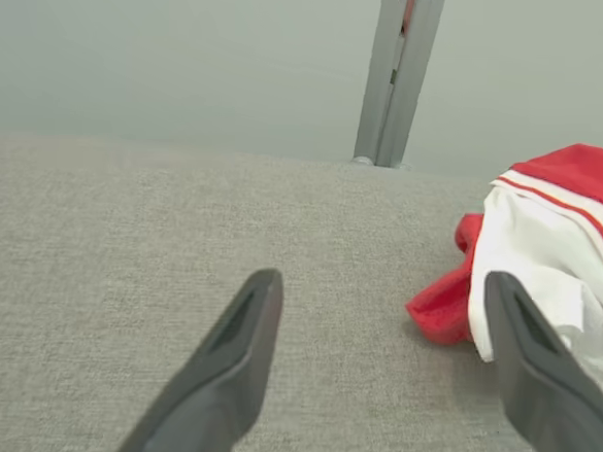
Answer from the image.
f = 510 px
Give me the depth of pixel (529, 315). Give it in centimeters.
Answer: 8.4 centimeters.
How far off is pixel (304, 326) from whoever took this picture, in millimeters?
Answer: 245 millimeters.
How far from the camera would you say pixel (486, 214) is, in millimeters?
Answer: 237 millimeters.
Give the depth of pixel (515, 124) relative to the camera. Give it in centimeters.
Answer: 71.8 centimeters.
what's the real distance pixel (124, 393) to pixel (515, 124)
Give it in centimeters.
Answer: 68.0 centimeters.
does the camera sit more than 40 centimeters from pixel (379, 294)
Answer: No.
